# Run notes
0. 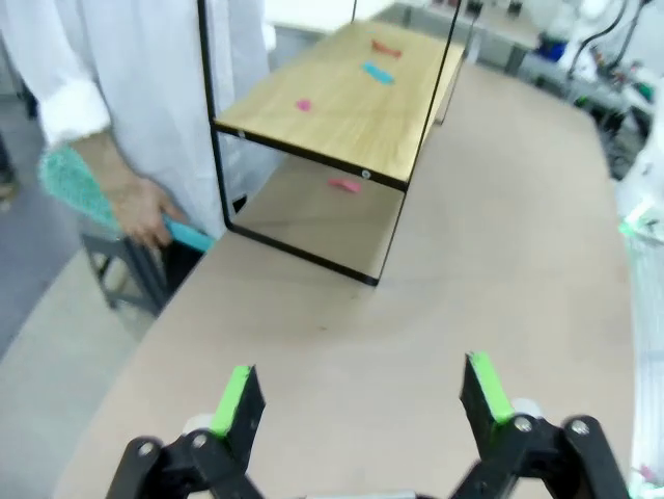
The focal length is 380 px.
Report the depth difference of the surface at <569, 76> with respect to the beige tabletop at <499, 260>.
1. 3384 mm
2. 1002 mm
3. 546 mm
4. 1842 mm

2

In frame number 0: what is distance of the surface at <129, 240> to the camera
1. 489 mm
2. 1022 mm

2

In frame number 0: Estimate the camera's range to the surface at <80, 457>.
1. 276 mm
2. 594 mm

1

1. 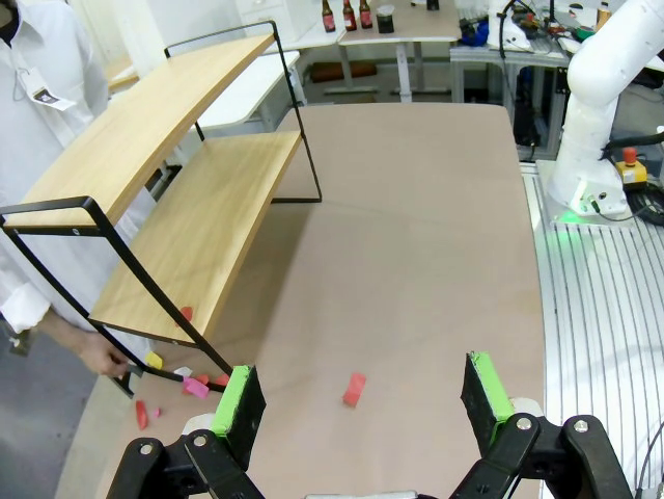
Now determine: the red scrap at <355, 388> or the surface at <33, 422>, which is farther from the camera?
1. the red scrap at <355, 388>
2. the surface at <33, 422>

2

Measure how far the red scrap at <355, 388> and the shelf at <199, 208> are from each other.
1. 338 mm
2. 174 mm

1

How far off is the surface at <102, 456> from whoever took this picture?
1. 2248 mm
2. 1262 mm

2

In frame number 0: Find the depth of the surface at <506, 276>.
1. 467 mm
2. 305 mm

1

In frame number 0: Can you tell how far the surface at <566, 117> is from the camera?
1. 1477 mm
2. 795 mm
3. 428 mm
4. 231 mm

2

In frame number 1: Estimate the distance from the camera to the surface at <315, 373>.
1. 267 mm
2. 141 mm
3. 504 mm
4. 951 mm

3

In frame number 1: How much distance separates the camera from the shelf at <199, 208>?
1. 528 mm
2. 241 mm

1

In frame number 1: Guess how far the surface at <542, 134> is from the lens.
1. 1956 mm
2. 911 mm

1

